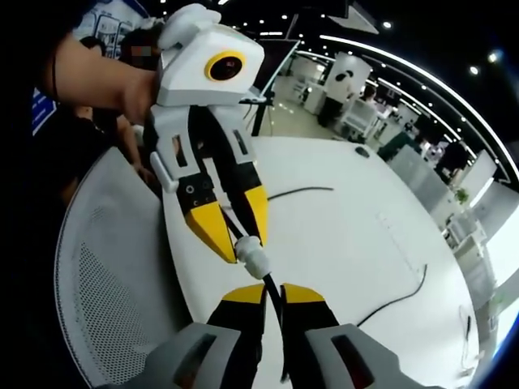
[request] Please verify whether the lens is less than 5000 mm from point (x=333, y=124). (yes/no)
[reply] Yes
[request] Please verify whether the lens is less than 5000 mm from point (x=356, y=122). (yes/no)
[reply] Yes
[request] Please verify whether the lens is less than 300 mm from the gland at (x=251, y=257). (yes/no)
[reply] Yes
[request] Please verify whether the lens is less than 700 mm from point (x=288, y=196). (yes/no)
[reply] Yes
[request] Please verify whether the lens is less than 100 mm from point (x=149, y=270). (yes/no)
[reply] No
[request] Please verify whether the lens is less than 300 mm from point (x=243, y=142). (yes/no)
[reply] Yes
